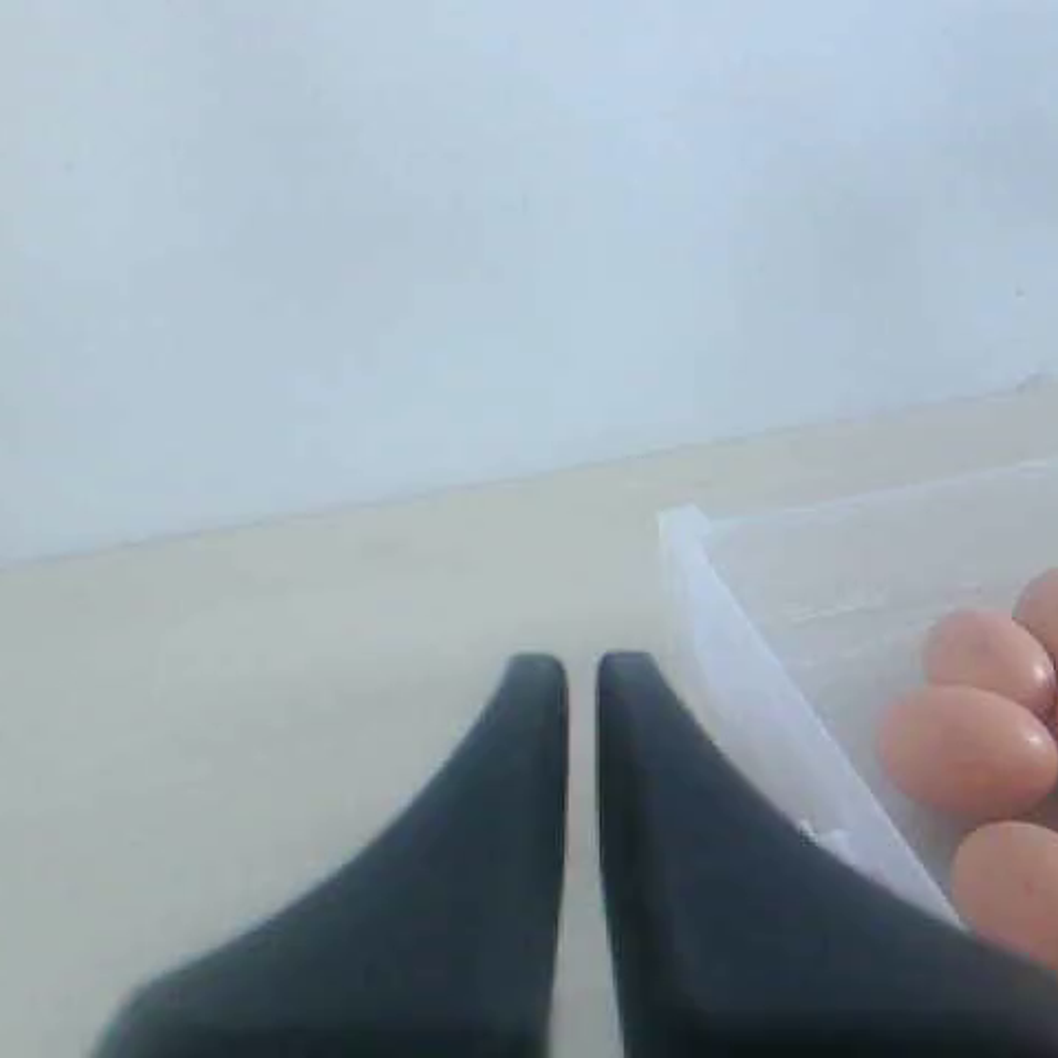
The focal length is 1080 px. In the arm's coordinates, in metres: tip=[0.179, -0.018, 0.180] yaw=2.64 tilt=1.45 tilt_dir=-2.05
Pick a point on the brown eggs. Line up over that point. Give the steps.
Brown eggs: pixel (970, 752)
Going straight down, the gripper lands: below the picture
Error right in the picture ≈ 0.099 m
Error up in the picture ≈ 0.166 m
Picture right, in the arm's axes = (cos(yaw), sin(yaw)) = (cos(2.64), sin(2.64)) = (-0.877, 0.481)
Picture up, in the arm's axes = (-sin(yaw), cos(yaw)) = (-0.481, -0.877)
Move = error right × picture right + error up × picture up = 0.099 × (-0.877, 0.481) + 0.166 × (-0.481, -0.877) = (-0.167, -0.098) m
Goal = tip + move = (0.179, -0.018) + (-0.167, -0.098) = (0.012, -0.116) m
Distance to move = √((-0.167)² + (-0.098)²) = 0.194 m
Already lined up (within 0.02 m)? 0.194 ≥ 0.02, so no
